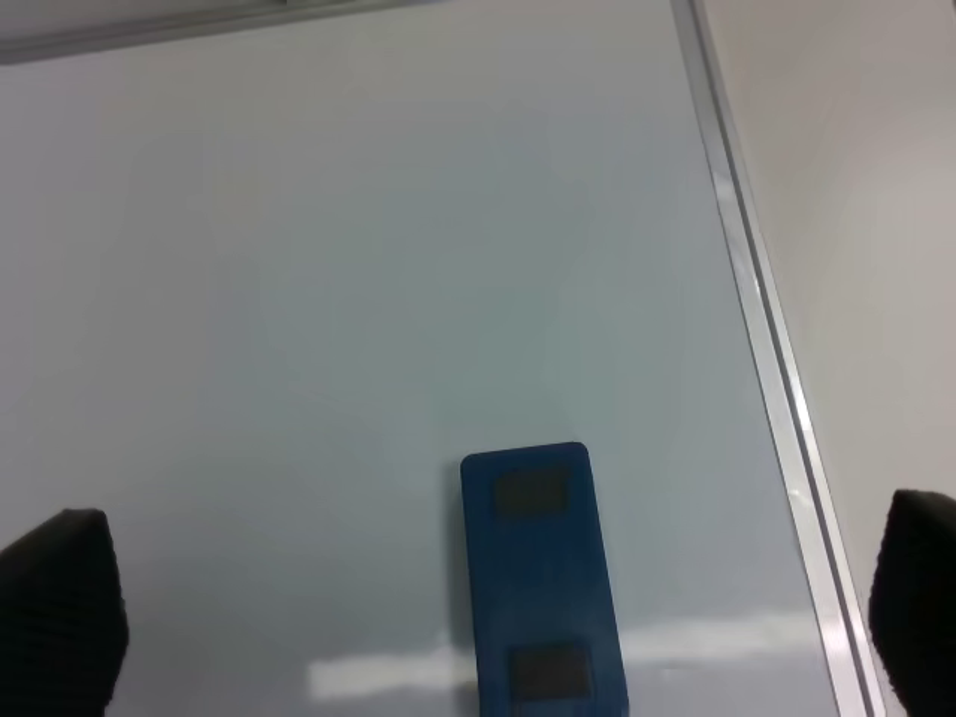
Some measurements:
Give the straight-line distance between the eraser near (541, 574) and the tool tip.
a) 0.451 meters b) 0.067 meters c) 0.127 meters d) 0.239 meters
d
